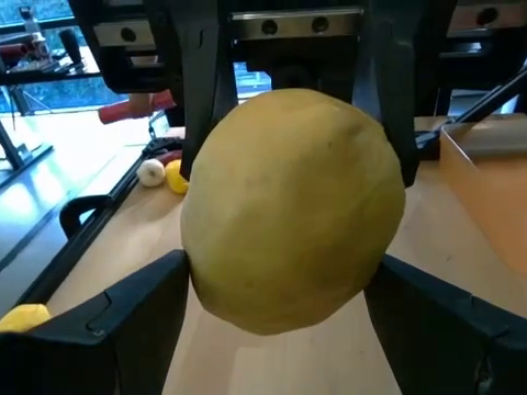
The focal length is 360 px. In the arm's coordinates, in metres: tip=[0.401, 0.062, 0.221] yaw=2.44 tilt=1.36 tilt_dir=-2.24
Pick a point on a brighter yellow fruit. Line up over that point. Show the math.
Brighter yellow fruit: at (292, 213)
Where the gripper would land: (281, 263)
Gap right in the image ≈ 0.004 m
Gap up in the image ≈ -0.019 m (as if seen from straight overhead; perspective puts the point's pixel above the landing spot)
Image right, in the arm's axes = (cos(yaw), sin(yaw)) = (cos(2.44), sin(2.44)) = (-0.764, 0.645)
Image up, in the arm's axes = (-sin(yaw), cos(yaw)) = (-0.645, -0.764)
Move = gap right · image right + gap up · image up = 0.004 · (-0.764, 0.645) + (-0.019) · (-0.645, -0.764) = (0.009, 0.017) m
Goal = tip + move = (0.401, 0.062) + (0.009, 0.017) = (0.410, 0.079) m
Length of the move = √(0.009² + 0.017²) = 0.019 m
Already lined up (within 0.02 m)? 0.019 < 0.02, so yes
